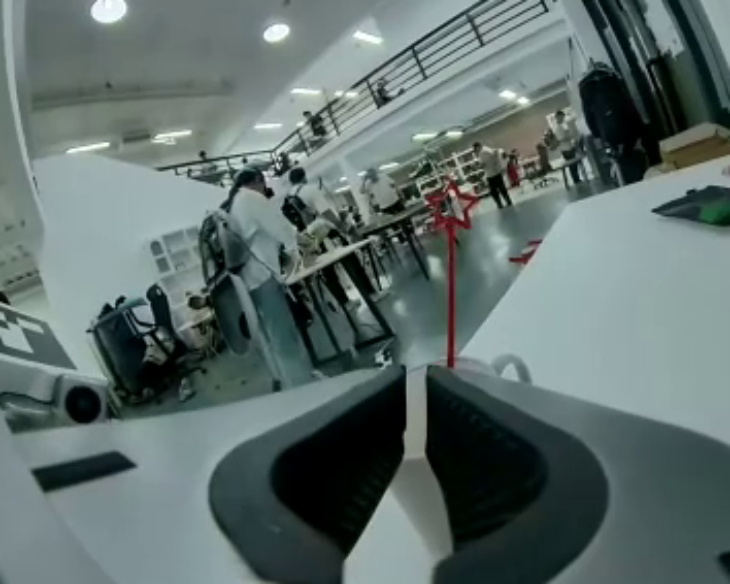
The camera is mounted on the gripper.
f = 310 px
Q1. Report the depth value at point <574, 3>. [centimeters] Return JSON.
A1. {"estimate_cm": 218.5}

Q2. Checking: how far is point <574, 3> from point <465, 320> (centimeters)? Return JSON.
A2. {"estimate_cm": 405.8}

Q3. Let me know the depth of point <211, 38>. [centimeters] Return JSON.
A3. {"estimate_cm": 397.9}

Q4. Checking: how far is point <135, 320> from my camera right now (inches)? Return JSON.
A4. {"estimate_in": 128.8}

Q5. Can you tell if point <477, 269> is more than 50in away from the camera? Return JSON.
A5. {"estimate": true}

